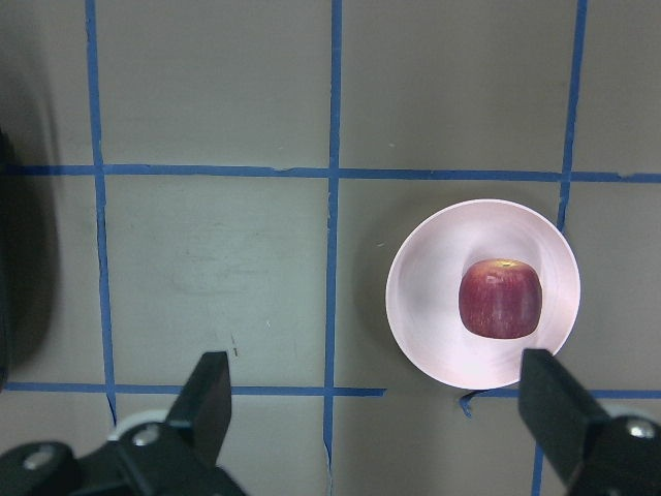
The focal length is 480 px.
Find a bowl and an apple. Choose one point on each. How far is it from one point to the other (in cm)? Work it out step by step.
Bowl: pixel (471, 231), depth ≈ 50.5 cm
Apple: pixel (501, 288), depth ≈ 44.1 cm
Gap across the image ≈ 5.5 cm
Depth gap = 50.5 − 44.1 = 6.4 cm
Total distance = √(gap across the image² + depth gap²) = √(5.5² + 6.4²) = 8.4 cm
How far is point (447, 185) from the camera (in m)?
0.503
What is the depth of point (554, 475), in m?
0.558
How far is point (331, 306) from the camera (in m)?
0.522
